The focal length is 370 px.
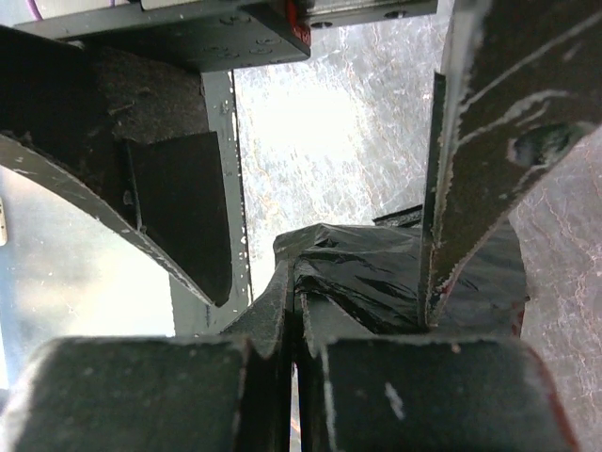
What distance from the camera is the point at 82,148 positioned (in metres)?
0.078

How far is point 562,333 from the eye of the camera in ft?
1.047

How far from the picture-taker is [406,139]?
353 millimetres

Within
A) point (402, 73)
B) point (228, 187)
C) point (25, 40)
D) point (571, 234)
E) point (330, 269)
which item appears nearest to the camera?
point (25, 40)

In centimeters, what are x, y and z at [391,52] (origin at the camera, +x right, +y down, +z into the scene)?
(8.9, -16.8, 35.2)

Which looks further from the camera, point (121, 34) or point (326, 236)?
point (326, 236)

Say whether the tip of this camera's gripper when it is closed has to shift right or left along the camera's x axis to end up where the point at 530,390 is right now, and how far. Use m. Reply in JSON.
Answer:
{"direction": "right", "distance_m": 0.022}

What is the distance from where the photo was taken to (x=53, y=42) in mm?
75

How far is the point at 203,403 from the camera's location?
0.100ft

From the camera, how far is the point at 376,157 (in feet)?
1.198

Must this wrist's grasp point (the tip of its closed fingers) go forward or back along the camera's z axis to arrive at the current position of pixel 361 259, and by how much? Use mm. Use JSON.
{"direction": "back", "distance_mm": 23}

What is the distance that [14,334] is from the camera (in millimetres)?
579

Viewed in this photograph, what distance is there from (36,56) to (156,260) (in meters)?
0.061

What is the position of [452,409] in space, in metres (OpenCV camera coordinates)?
(0.013, 0.015, 0.030)

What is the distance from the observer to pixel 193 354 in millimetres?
33

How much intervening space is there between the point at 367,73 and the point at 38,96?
0.339m

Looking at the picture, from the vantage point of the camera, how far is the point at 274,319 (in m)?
0.089

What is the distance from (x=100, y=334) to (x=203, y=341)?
568 millimetres

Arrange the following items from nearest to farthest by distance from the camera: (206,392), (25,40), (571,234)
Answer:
(206,392) < (25,40) < (571,234)

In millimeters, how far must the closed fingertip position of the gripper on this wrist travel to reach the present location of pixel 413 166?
243

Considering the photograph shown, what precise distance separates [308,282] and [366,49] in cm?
31.5

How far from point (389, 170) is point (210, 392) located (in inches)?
13.82

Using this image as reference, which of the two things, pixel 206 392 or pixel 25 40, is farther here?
pixel 25 40

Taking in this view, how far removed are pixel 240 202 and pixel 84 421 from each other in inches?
15.71

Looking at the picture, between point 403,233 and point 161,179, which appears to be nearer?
point 161,179

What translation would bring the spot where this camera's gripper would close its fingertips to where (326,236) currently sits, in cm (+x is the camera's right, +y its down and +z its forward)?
(1.3, -1.4, -0.9)

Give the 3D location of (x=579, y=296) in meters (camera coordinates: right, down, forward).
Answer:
(0.240, 0.059, 0.312)
